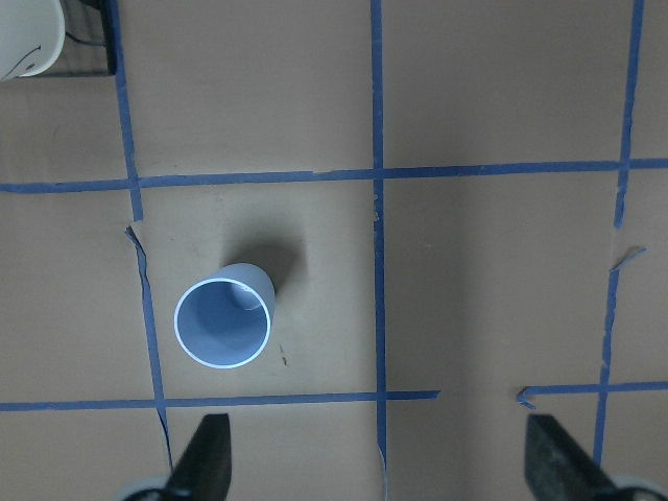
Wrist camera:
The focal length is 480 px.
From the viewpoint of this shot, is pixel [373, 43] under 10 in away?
no
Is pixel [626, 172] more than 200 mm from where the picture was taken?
yes
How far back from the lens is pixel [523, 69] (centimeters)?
Roughly 45.2 cm from the viewpoint.
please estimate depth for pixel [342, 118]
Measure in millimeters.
Roughly 463 mm from the viewpoint.
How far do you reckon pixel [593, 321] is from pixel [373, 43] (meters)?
They're about 0.362 m apart.
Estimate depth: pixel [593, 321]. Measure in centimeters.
Roughly 50.8 cm.
